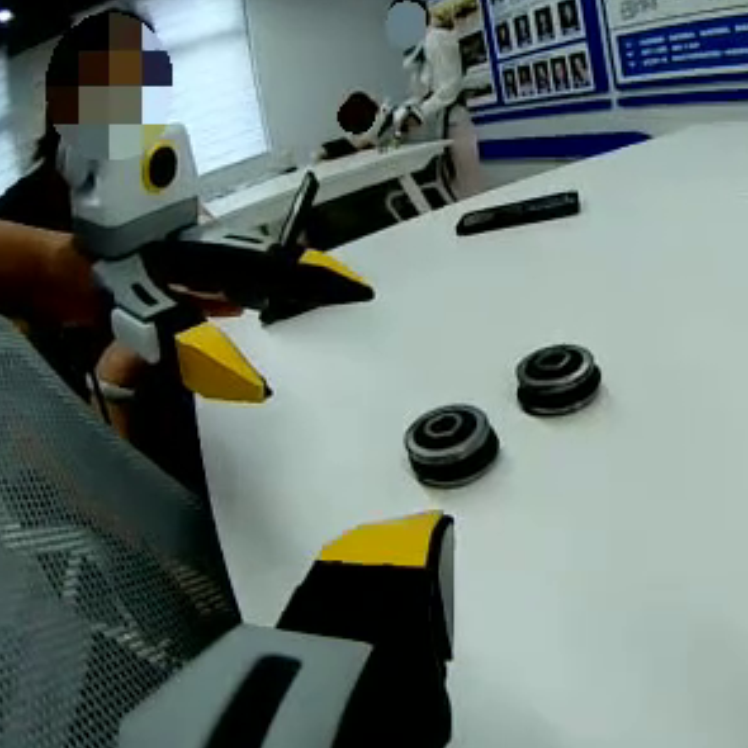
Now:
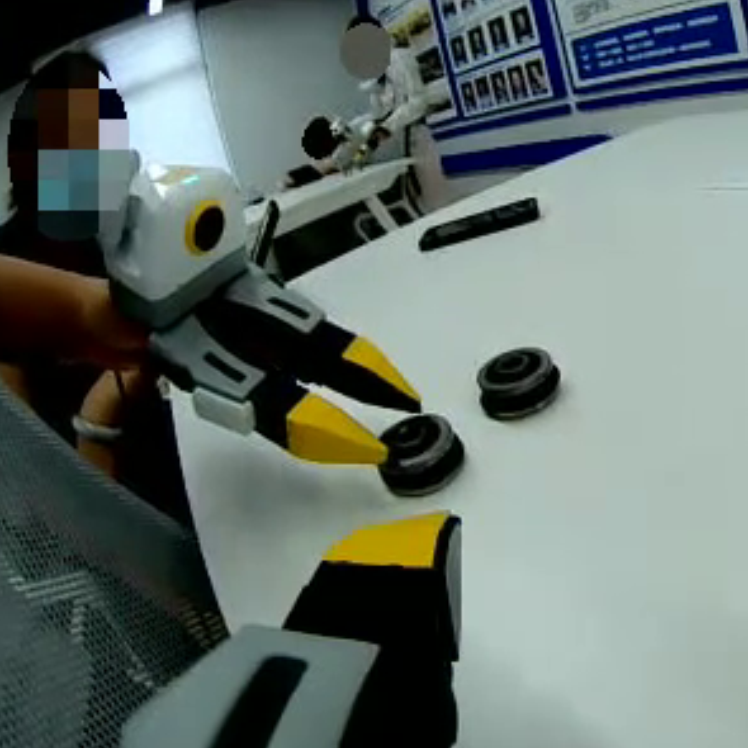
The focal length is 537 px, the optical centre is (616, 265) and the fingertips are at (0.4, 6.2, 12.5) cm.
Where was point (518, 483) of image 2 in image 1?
[549, 480]
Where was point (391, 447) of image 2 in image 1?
[422, 436]
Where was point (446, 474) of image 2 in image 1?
[479, 468]
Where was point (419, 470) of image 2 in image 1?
[451, 462]
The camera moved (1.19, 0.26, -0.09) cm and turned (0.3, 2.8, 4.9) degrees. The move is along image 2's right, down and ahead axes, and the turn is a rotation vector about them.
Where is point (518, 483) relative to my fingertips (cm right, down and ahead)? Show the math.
In image 1: (549, 480)
Lens distortion: too large to triangulate
Depth ≈ 21.8 cm
Right of the camera ≈ -4.3 cm
Down from the camera ≈ 9.5 cm
Offset = (right, down, depth) − fingertips = (-4.3, 9.5, 21.8) − (0.4, 6.2, 12.5) = (-4.7, 3.3, 9.3) cm
Is that point where the fingertips would close? no
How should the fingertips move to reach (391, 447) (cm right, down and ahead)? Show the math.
In image 1: (422, 436)
Lens distortion: too large to triangulate
Depth ≈ 22.4 cm
Right of the camera ≈ -10.4 cm
Down from the camera ≈ 8.5 cm
Offset = (right, down, depth) − fingertips = (-10.4, 8.5, 22.4) − (0.4, 6.2, 12.5) = (-10.8, 2.3, 9.9) cm
Is that point where the fingertips would close? no
